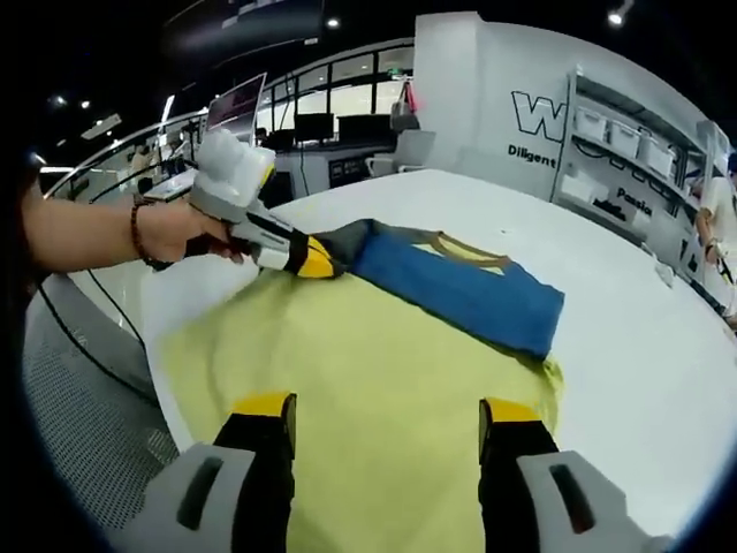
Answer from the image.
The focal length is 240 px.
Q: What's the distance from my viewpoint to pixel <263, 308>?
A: 236 mm
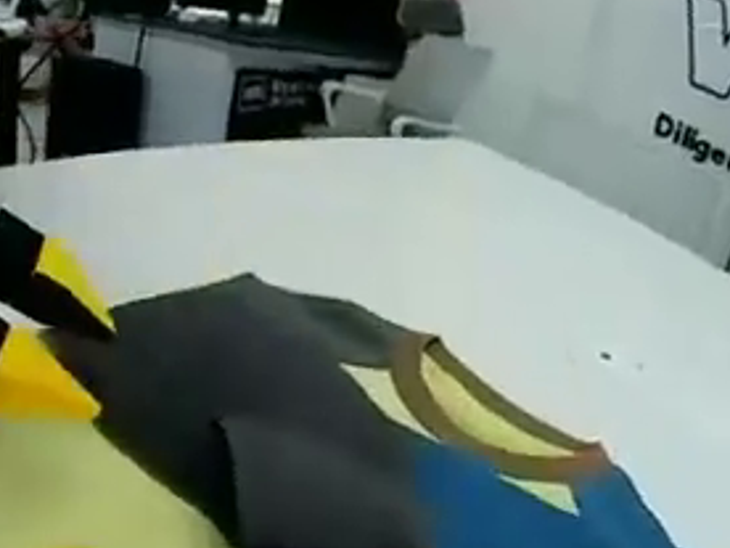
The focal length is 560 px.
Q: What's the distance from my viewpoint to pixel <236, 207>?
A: 468 mm
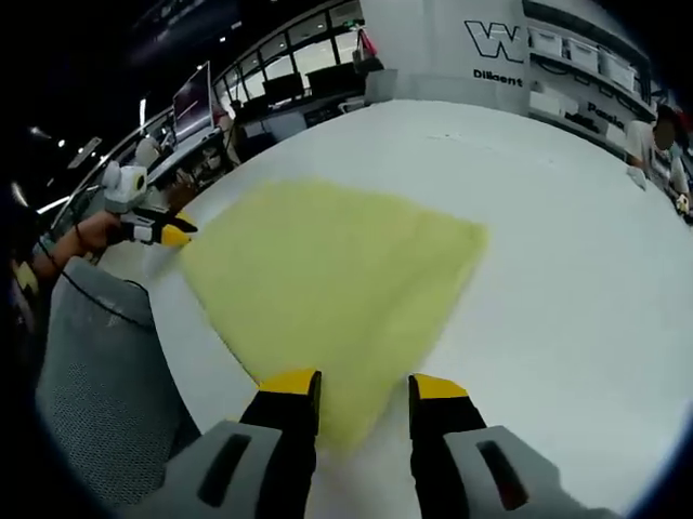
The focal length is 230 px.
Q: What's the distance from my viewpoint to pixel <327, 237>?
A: 228 mm
